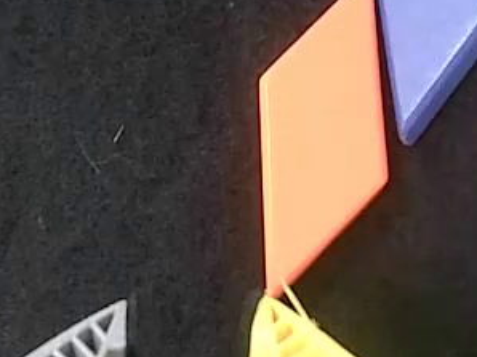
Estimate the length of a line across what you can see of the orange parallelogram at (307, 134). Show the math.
Actual span ≈ 2.6 cm
Endpoints: (260, 136), (385, 132)
Span in pixels = sqrt((385 - 260)^2 + (136 - 132)^2) = 125 px
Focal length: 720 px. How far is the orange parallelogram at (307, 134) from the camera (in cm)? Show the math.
Distance = focal length * actual span / span in pixels = 720 * 2.6 / 125 = 15.0 cm
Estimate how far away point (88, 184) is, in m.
0.160
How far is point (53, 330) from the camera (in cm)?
15.2
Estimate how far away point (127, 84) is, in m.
0.165
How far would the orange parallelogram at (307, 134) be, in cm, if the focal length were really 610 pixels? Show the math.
Distance = focal length * actual span / span in pixels = 610 * 2.6 / 125 = 12.7 cm
